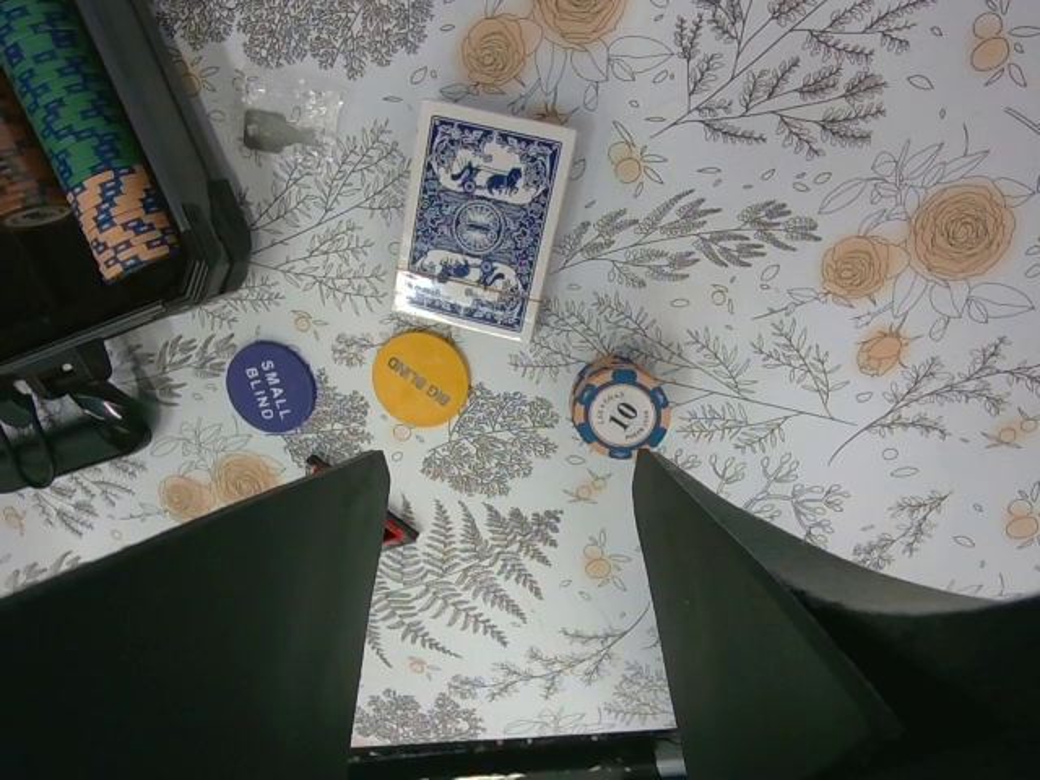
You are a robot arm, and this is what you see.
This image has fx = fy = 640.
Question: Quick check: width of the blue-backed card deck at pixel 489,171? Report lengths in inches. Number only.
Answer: 2.5

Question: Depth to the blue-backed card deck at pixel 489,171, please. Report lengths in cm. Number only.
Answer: 26.1

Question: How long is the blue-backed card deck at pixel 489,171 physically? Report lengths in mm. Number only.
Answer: 88

